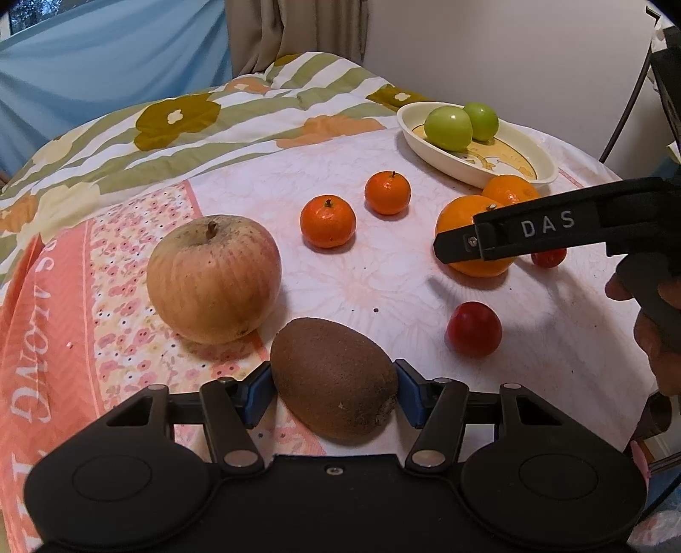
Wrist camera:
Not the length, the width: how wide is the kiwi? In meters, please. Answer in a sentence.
Width-wise, the kiwi comes in at 0.060 m.
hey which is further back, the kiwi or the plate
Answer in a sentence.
Seen from the camera, of the kiwi and the plate the further one is the plate.
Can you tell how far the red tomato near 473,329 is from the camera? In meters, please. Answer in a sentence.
The z-distance from the camera to the red tomato near 473,329 is 0.159 m.
